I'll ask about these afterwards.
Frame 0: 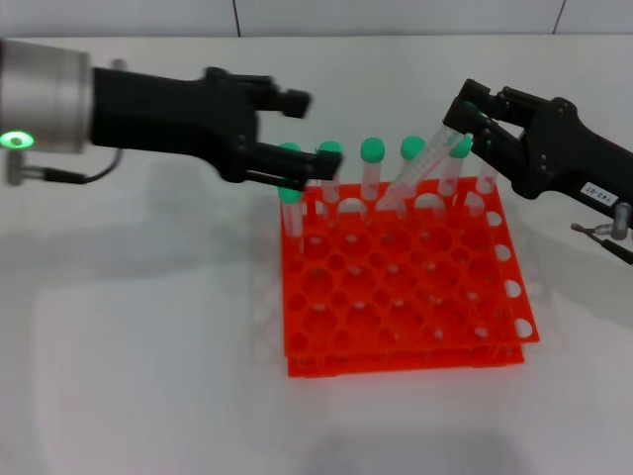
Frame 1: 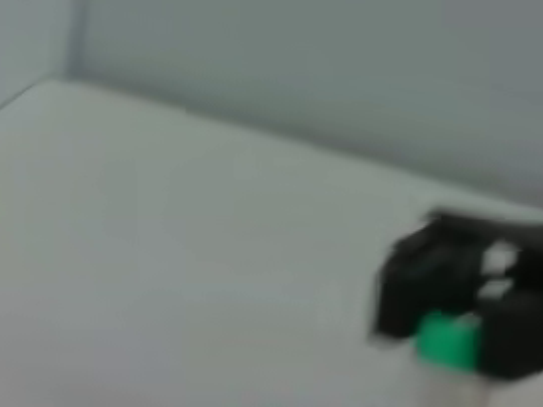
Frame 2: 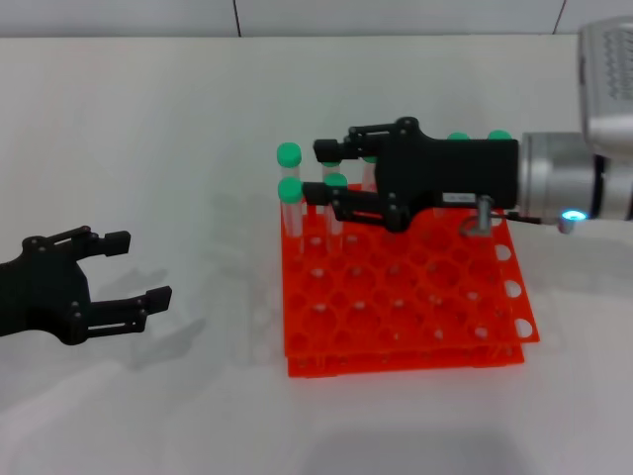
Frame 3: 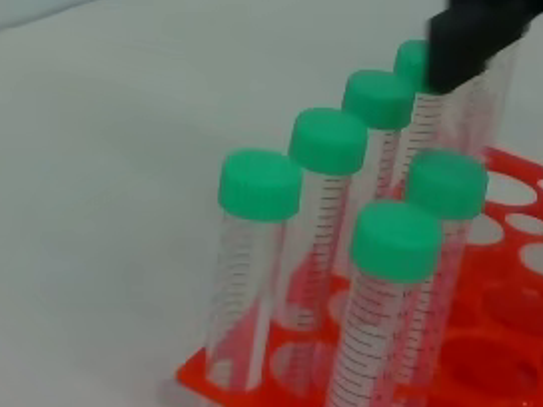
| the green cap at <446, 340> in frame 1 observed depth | 410 millimeters |
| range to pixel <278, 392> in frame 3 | 341 millimeters |
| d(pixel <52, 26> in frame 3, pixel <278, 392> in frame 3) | 375 millimeters |
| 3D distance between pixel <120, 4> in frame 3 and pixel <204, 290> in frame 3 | 290 millimeters |
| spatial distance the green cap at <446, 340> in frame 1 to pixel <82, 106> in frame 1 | 526 millimeters |
